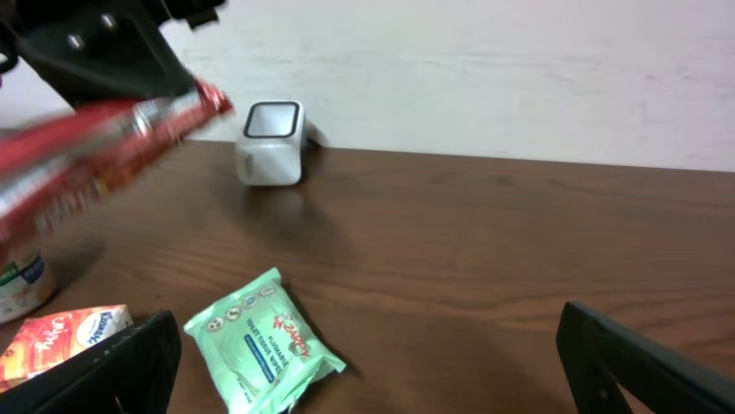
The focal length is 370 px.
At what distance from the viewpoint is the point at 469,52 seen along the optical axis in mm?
529

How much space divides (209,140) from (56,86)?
0.49 m

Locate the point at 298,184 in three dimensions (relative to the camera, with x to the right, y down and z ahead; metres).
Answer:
(-0.093, -0.029, 0.526)

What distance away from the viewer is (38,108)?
0.72m

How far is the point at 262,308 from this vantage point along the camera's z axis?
0.29 meters

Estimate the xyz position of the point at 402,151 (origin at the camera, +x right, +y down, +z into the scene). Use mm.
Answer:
(64, -90, 622)

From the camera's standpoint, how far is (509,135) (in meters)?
0.58

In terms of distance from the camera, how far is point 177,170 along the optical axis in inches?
22.51

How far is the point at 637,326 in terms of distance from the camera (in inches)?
11.98

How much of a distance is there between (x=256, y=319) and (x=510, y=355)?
195 millimetres

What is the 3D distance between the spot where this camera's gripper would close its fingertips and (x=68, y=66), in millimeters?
204

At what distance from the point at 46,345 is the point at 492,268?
37.3 cm

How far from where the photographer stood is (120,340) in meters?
0.07

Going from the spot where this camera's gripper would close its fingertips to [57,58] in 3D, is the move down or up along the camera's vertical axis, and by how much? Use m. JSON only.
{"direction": "up", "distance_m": 0.109}

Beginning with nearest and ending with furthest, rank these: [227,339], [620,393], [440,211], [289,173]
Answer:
[620,393] < [227,339] < [440,211] < [289,173]

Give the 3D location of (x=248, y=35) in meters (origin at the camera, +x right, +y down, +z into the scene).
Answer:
(-0.179, -0.263, 0.573)

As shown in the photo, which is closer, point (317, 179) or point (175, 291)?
point (175, 291)

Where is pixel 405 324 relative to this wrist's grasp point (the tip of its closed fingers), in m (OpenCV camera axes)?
(0.035, 0.065, 0.216)

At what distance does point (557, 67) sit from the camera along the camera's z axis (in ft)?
1.70

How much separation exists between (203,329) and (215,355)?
0.097 ft

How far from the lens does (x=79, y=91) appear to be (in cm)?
19.6

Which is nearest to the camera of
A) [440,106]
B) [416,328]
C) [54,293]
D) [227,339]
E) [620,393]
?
[620,393]

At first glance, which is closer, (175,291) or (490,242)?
(175,291)

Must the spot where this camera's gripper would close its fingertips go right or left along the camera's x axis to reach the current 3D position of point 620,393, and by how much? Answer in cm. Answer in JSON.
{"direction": "right", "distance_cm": 5.7}

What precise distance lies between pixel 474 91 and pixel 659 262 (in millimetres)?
320

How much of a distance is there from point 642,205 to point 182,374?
1.770 ft
